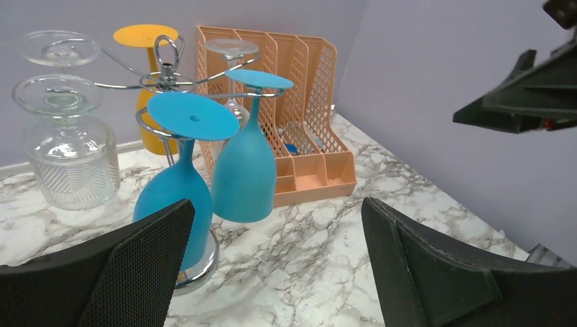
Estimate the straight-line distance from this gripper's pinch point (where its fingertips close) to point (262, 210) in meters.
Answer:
0.227

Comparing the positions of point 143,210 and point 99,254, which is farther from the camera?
point 143,210

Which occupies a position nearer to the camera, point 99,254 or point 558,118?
point 99,254

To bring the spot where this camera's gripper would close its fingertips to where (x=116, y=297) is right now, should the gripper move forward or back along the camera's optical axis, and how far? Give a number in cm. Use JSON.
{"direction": "back", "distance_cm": 6.7}

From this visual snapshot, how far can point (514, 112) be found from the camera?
271 mm

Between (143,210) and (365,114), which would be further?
(365,114)

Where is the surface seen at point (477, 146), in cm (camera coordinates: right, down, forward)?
(49.6, -5.6, 77.8)

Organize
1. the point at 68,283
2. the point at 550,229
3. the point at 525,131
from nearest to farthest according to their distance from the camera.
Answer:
the point at 68,283 < the point at 525,131 < the point at 550,229

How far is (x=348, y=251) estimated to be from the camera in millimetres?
597

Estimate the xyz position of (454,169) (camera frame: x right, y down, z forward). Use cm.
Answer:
(47.0, 0.8, 84.0)

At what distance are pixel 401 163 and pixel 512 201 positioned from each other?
29.4 centimetres

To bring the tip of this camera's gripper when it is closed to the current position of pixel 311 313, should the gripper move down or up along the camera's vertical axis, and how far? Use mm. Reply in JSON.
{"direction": "down", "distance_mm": 221}

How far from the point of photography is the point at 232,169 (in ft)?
1.118

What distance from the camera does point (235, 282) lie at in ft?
1.630

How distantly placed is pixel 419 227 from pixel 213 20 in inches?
27.73

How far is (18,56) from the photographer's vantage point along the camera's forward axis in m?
0.507

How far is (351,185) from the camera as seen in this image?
711 millimetres

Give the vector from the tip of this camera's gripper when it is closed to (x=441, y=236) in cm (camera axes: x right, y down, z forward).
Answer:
(5.5, 0.3, -5.6)

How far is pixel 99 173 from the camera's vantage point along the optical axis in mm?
274

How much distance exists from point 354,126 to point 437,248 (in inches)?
38.28

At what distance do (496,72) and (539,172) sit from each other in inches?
10.18

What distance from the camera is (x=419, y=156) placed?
0.914m

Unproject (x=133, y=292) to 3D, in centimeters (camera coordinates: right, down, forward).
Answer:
(-4.9, 3.9, 9.1)

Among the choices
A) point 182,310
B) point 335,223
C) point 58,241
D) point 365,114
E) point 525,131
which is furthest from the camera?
point 365,114

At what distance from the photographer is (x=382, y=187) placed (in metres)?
0.784

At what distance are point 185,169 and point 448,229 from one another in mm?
667

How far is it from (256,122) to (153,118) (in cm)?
13.7
